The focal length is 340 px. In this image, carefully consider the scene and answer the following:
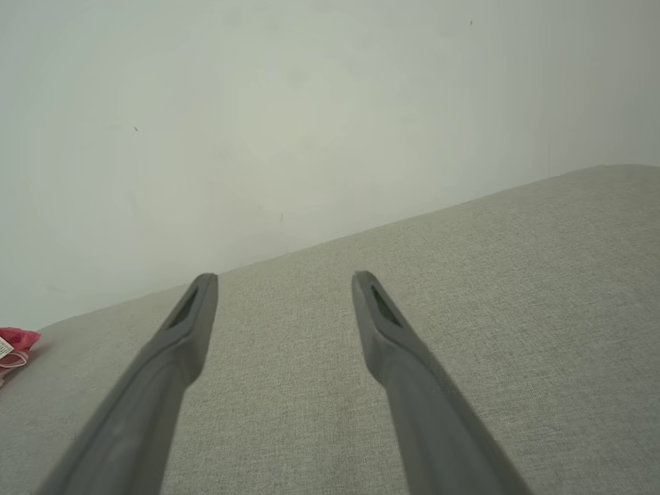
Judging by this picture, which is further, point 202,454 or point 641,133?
point 641,133

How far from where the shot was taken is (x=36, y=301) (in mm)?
733

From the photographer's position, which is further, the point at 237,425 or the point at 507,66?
the point at 507,66

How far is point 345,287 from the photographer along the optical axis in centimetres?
34.5

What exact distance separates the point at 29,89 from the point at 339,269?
0.656 m

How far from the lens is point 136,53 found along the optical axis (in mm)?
539

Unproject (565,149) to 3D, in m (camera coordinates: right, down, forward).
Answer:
(0.384, -0.159, 0.588)

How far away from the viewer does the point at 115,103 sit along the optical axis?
56.7 cm

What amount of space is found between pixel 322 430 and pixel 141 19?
0.643m

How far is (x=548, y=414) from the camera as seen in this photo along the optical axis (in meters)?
0.187

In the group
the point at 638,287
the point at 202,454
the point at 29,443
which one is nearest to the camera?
the point at 202,454

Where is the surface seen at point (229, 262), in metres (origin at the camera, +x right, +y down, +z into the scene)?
(-0.207, 0.031, 0.682)

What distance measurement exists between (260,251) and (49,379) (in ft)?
1.318

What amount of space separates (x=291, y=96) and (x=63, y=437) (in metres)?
0.545

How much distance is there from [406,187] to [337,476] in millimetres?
512

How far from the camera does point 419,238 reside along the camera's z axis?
0.399 m

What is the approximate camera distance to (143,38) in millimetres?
530

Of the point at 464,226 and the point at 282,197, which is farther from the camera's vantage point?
the point at 282,197

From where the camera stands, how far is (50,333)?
0.510 metres

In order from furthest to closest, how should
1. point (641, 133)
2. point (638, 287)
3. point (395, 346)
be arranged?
point (641, 133)
point (638, 287)
point (395, 346)

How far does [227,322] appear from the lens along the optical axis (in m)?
0.353

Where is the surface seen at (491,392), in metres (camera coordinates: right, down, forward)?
(0.099, 0.089, 0.206)

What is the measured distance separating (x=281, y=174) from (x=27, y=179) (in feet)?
1.706
